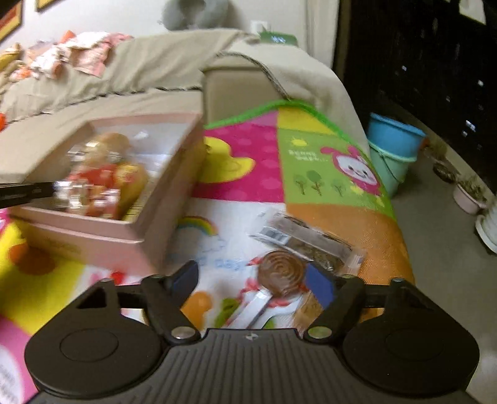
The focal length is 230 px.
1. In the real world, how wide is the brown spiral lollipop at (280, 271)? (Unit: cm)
3.6
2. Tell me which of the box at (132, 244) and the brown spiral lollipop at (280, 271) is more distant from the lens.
brown spiral lollipop
